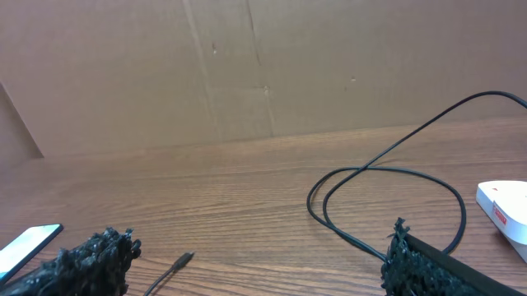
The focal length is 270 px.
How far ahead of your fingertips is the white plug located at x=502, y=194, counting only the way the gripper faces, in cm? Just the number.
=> 18.4
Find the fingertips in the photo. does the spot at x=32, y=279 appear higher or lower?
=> lower
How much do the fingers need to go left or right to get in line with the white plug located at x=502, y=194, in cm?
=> right 27.6
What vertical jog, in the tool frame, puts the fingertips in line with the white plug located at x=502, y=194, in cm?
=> down 10.5
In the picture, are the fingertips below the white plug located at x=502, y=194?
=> yes
